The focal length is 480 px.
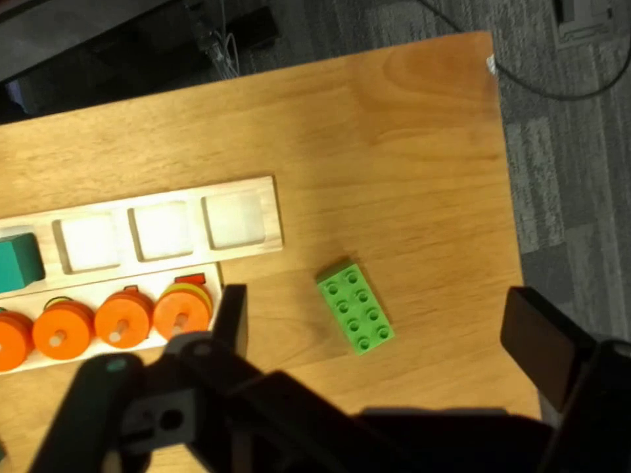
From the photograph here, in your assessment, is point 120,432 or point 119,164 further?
point 119,164

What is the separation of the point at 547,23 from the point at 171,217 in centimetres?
126.6

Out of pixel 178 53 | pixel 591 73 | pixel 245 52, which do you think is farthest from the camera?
pixel 591 73

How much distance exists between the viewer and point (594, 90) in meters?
1.302

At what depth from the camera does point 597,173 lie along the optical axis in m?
1.338

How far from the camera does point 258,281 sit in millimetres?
355

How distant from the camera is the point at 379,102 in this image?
348mm

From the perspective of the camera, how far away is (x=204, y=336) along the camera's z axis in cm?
11.9

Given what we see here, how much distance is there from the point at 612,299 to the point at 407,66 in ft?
4.392

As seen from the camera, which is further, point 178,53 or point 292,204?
point 178,53

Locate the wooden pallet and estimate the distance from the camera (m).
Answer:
(161, 229), 0.335 m

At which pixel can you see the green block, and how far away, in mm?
(7,264), 292 mm

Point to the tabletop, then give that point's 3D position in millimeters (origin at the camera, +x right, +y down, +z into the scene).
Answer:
(422, 144), at (78, -67, 358)

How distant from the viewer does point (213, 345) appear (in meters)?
0.115

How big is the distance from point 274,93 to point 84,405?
27.8 cm

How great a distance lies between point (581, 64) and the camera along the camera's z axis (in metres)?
1.287

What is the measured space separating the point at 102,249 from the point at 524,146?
3.991 feet

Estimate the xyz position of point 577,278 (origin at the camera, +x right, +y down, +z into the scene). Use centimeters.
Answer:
(72.1, 11.6, 137.8)

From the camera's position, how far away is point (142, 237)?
334 millimetres

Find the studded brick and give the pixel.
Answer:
(355,308)

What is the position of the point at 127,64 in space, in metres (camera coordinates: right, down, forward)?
(-0.373, -0.340, 0.937)
